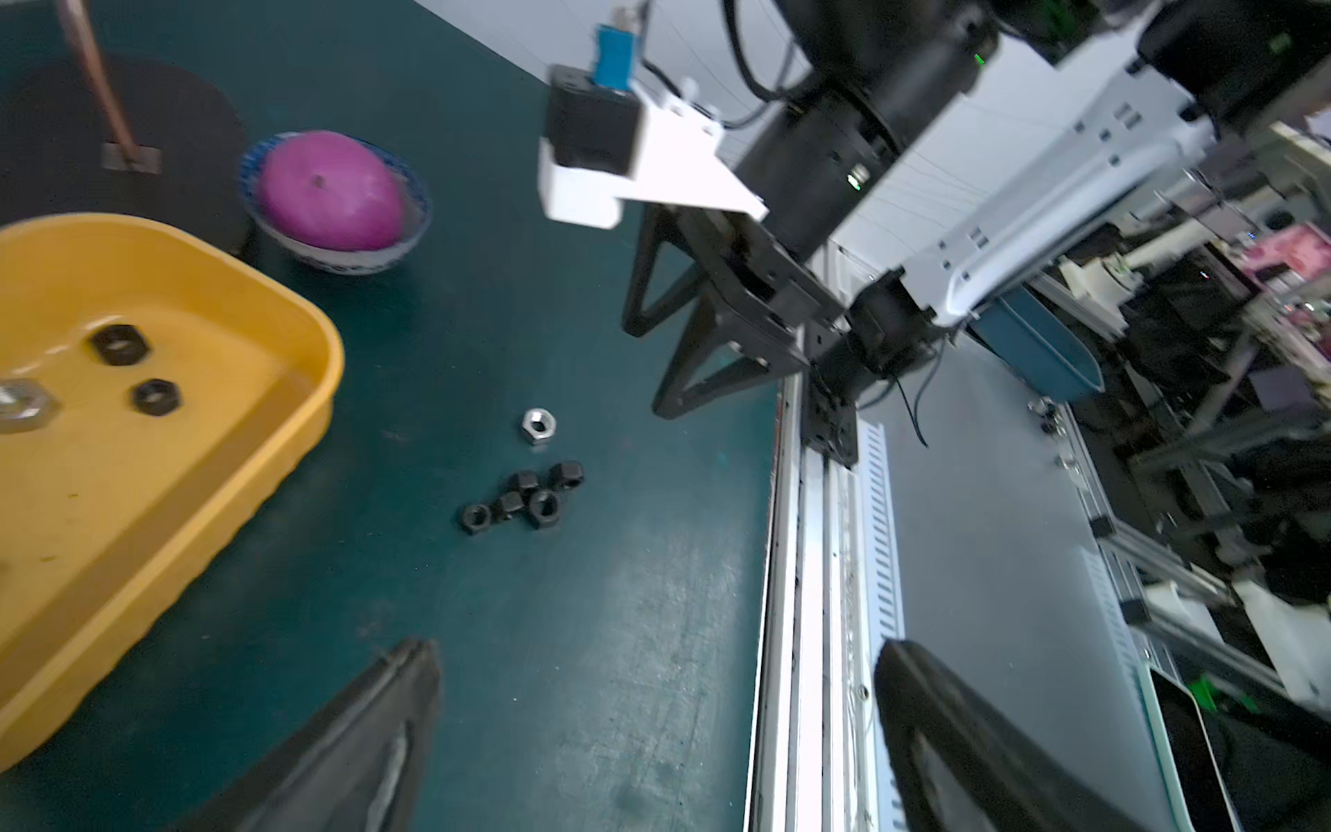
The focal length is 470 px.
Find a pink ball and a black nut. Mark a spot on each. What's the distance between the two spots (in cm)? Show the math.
Pink ball: at (330, 197), depth ≈ 29.7 cm
Black nut: at (118, 342), depth ≈ 27.1 cm
Difference across the image ≈ 13.9 cm
Depth difference = 29.7 - 27.1 = 2.6 cm
Total distance = √(difference across the image² + depth difference²) = √(13.9² + 2.6²) = 14.1 cm
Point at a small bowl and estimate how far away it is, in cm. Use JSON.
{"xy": [335, 261], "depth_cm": 31.4}
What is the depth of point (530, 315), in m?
0.419
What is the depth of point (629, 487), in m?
0.377
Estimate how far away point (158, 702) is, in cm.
21.7
